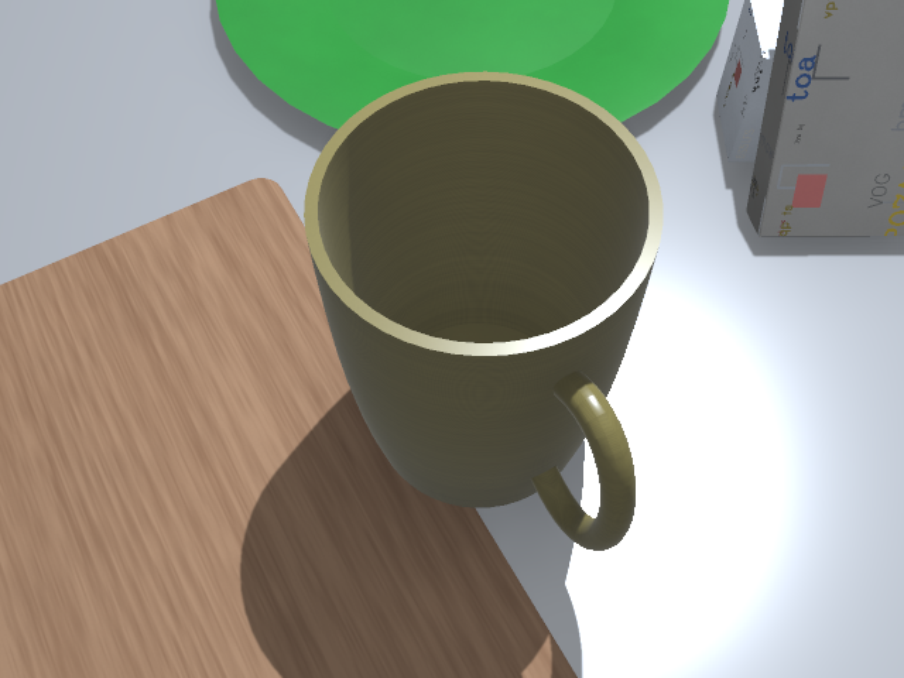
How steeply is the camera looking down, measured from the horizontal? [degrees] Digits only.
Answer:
59
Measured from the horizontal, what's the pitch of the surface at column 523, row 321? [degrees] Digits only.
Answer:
81
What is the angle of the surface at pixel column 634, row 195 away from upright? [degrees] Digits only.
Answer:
0
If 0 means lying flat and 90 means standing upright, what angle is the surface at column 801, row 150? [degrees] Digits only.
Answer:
66
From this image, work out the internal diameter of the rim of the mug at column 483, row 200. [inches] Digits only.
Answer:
3.6
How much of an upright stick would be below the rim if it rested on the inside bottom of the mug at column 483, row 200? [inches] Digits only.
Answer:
4.9
